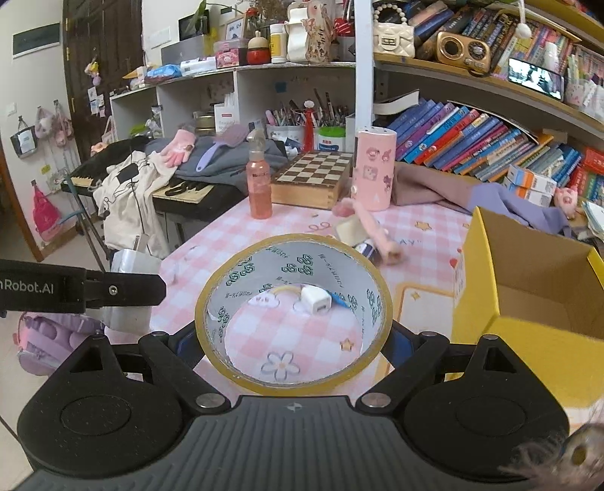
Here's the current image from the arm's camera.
Prompt: Which is the more distant of the small white charger cube at (316, 300) and the spot at (299, 162)?
Response: the spot at (299, 162)

Prompt: From where this photo was taken, how far away is the spot at (200, 470), in metres?
Response: about 0.036 metres

Prompt: distance from camera to the yellow box at (529, 295), in metres?
Response: about 0.340 metres

Prompt: What depth would a depth sensor at the camera report for the spot at (88, 137), in metres?
Response: about 1.708 metres

Prompt: Nearer to camera: the spot at (368, 108), or the spot at (415, 318)?
Response: the spot at (415, 318)

Prompt: Tell me if the spot at (380, 323) is beyond 0.18 metres from the camera.
Response: no

Prompt: Does the spot at (455, 89) lie beyond 0.4 metres of the camera?
Response: yes

